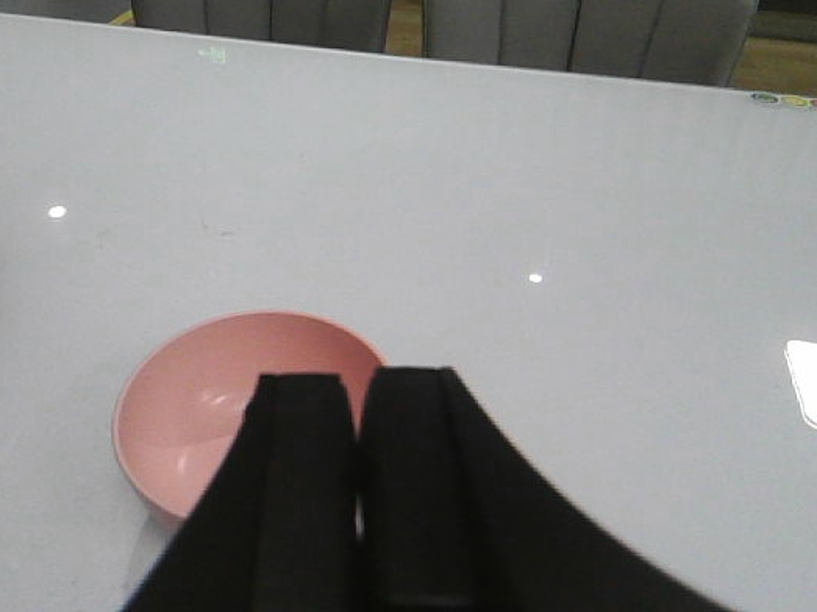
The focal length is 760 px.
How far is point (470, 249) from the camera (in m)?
0.571
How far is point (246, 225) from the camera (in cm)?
60.1
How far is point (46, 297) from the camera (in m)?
0.529
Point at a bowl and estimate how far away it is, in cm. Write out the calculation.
Location: (178, 412)
Endpoints: (119, 462), (351, 331)
Apparent size = sqrt((351 - 119)^2 + (462 - 331)^2) = 266 px
Physical size: about 13.2 cm
Depth = focal length * physical size / apparent size = 760 * 13.2 / 266 = 37.7 cm
